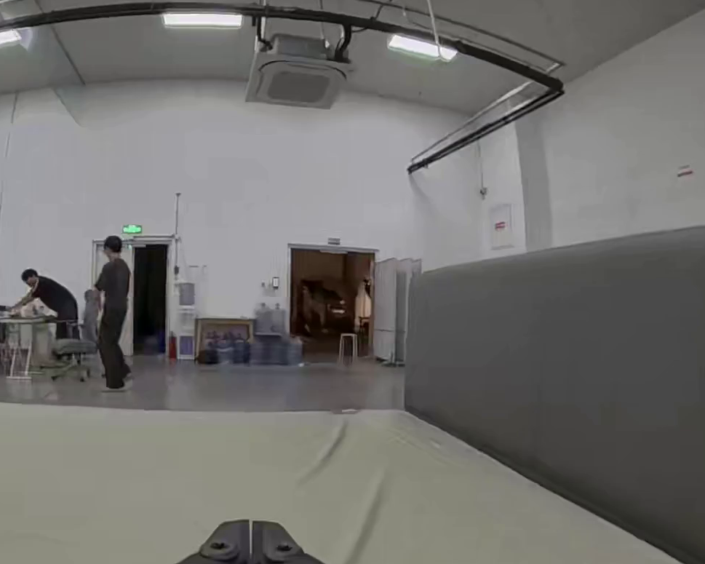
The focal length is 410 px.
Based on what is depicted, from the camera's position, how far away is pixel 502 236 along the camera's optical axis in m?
8.024

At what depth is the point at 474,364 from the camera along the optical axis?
1091mm

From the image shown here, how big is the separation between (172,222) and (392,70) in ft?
15.978

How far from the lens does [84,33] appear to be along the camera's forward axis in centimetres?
488.9

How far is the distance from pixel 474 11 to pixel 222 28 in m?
3.757

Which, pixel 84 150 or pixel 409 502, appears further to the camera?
pixel 84 150

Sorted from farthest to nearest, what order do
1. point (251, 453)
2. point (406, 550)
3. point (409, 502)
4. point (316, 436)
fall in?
point (316, 436) → point (251, 453) → point (409, 502) → point (406, 550)

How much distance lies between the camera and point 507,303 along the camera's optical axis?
3.214 ft

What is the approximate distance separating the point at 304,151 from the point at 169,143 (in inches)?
96.54

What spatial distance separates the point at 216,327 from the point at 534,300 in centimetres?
605.2

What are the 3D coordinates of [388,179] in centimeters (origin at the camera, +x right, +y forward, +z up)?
(75.3, 800.7, 198.7)

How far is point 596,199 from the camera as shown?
658.3 centimetres

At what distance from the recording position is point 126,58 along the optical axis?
584.1 cm

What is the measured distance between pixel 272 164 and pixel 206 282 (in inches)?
96.93

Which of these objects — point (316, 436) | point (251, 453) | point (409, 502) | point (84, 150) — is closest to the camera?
point (409, 502)

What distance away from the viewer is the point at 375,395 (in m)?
4.543

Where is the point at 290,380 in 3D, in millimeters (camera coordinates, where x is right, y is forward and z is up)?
(-788, 5243, -1276)

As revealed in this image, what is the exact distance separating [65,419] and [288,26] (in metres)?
6.316

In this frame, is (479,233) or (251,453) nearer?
(251,453)

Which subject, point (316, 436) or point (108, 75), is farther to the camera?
point (108, 75)

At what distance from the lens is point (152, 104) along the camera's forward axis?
261.61 inches

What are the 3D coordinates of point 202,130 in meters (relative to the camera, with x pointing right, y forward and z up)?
(-2.567, 6.921, 2.833)

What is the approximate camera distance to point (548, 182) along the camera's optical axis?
771.0cm
